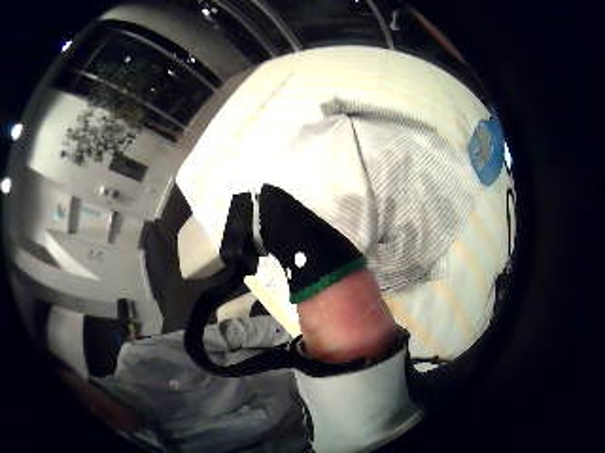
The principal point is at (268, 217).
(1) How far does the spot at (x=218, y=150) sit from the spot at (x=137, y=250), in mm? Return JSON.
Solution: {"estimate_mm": 3503}
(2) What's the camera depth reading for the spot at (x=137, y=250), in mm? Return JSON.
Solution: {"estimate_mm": 2481}
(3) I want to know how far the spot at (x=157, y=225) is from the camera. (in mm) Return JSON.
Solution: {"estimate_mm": 2475}
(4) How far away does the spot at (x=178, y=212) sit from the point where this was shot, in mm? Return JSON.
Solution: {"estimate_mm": 2044}
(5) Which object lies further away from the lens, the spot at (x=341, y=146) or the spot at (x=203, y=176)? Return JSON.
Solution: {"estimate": "spot at (x=203, y=176)"}
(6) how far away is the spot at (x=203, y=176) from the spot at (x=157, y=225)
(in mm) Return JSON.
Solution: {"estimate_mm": 2796}
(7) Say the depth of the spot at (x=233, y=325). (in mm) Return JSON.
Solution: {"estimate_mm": 420}
